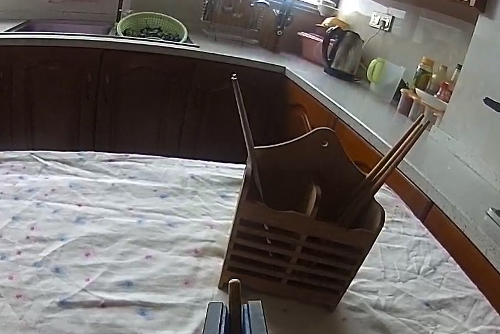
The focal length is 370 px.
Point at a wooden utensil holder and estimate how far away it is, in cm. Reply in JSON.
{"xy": [286, 244], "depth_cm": 37.7}
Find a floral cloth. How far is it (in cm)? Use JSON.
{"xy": [65, 277], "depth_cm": 36.9}
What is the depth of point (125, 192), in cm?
52.3
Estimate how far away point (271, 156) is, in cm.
39.4
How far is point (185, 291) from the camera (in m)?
0.396
